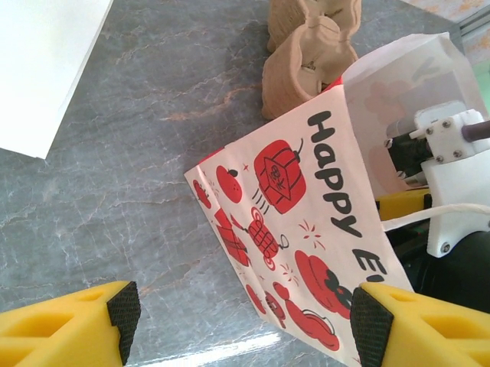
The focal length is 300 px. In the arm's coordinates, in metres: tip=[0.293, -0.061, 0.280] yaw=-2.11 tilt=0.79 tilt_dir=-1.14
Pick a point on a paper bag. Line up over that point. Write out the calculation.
Paper bag: pixel (285, 195)
Where the gripper would land: (126, 255)
Offset right in the picture: about 0.070 m
Offset up in the picture: about 0.044 m
Picture right, in the arm's axes = (cos(yaw), sin(yaw)) = (cos(-2.11), sin(-2.11)) = (-0.513, -0.858)
Picture up, in the arm's axes = (-sin(yaw), cos(yaw)) = (0.858, -0.513)
Move = offset right * picture right + offset up * picture up = 0.070 * (-0.513, -0.858) + 0.044 * (0.858, -0.513) = (0.002, -0.083) m
Target = tip + move = (0.293, -0.061) + (0.002, -0.083) = (0.295, -0.144) m
Distance to move = sqrt(0.002^2 + (-0.083)^2) = 0.083 m
Lined up already (within 0.02 m)? 0.083 >= 0.02, so no
